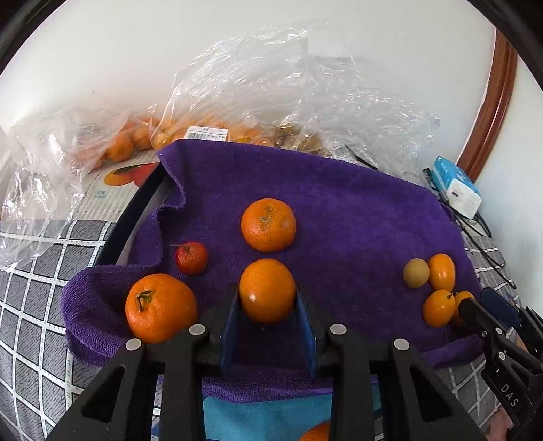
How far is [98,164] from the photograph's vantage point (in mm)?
210

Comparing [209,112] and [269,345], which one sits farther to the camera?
[209,112]

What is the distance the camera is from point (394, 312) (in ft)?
0.455

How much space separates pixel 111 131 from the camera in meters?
0.188

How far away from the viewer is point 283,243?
152mm

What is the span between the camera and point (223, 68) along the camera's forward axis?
23.1 centimetres

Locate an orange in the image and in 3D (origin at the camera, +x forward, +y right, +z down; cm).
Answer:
[267,289], at (9.9, -0.2, 3.3)

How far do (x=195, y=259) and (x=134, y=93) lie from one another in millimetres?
327

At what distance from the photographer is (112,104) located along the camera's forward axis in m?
0.256

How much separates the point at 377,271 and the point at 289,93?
10.19 inches

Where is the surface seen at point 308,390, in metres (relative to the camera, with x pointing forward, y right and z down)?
(0.078, 0.018, 0.081)

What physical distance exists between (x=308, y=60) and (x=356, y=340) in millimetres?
338

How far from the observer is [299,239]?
175 mm

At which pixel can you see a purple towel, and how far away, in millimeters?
[340,209], 215 millimeters

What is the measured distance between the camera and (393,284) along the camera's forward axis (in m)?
0.158

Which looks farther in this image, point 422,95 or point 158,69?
point 422,95

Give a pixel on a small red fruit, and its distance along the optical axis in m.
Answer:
(191,258), 0.129 m

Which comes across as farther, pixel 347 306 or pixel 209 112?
pixel 209 112

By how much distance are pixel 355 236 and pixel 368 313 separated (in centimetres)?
7.6

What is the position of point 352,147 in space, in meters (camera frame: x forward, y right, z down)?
(0.256, 0.106, -0.097)
